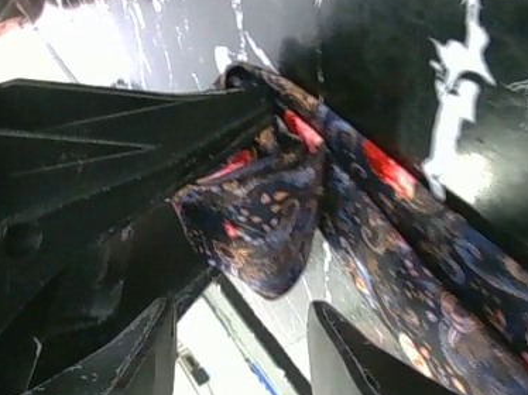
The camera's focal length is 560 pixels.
- The gripper needs to line up with the fabric at x=473, y=322; what side-to-side move does that take (centimeters)? Positive means left.
= -5.4
